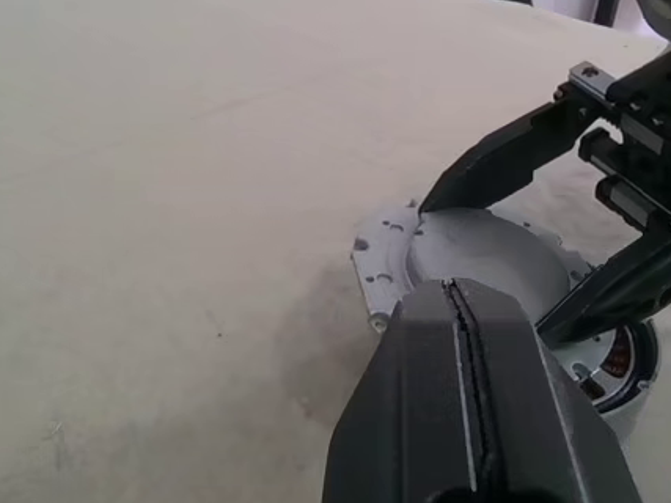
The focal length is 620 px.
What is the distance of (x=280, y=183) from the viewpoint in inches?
12.80

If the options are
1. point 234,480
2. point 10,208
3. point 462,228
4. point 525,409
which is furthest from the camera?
point 10,208

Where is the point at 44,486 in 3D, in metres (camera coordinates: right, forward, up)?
(-0.079, 0.178, -0.065)

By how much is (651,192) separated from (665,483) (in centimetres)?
9.2

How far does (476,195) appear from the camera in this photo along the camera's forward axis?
9.26 inches

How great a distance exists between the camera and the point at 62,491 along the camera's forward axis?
176 mm

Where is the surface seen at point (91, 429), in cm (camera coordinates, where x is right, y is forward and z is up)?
(-7.3, 19.4, -5.4)

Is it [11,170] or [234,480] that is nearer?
[234,480]

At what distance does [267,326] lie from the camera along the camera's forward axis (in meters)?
0.233

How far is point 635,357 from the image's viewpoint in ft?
0.651

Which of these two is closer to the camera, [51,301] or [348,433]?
[348,433]

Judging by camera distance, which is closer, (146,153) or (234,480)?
(234,480)

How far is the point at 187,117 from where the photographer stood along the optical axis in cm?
39.3

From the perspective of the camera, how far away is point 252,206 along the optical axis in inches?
12.01

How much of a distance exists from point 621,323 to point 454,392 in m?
0.147

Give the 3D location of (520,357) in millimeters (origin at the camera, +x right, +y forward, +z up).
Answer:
(21, 69, -12)

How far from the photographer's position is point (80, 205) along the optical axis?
30.3 cm

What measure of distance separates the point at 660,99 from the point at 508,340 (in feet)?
0.538

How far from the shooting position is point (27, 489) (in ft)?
0.582

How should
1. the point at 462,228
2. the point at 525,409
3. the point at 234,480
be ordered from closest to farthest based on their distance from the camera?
the point at 525,409, the point at 234,480, the point at 462,228

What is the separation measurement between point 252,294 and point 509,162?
11.1 centimetres

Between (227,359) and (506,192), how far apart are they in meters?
0.121

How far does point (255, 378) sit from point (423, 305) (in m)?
0.141
